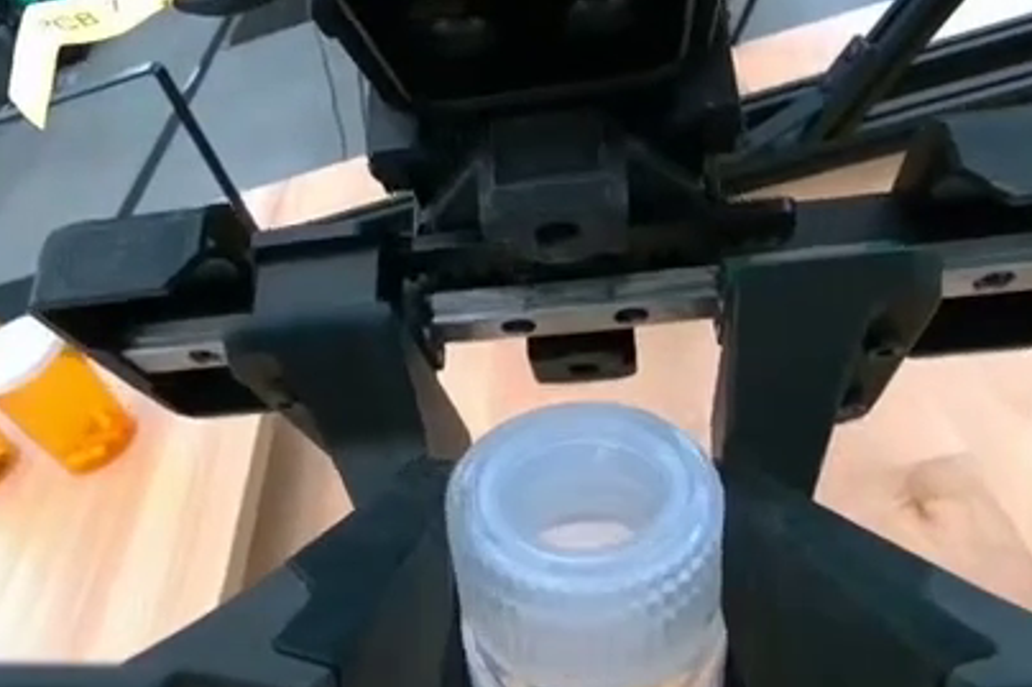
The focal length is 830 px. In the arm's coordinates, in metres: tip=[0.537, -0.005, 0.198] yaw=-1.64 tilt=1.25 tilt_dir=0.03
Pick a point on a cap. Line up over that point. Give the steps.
Cap: pixel (578, 675)
Going straight down, the gripper lands at: (579, 511)
Gap right in the picture ≈ -0.002 m
Gap up in the picture ≈ -0.022 m
Picture right, in the arm's axes = (cos(yaw), sin(yaw)) = (cos(-1.64), sin(-1.64)) = (-0.069, -0.998)
Picture up, in the arm's axes = (-sin(yaw), cos(yaw)) = (0.998, -0.069)
Move = gap right × picture right + gap up × picture up = -0.002 × (-0.069, -0.998) + (-0.022) × (0.998, -0.069) = (-0.022, 0.004) m
Goal = tip + move = (0.537, -0.005) + (-0.022, 0.004) = (0.515, -0.001) m
Distance to move = √((-0.022)² + 0.004²) = 0.022 m
Lined up before moving (within 0.02 m)? 0.022 ≥ 0.02, so no
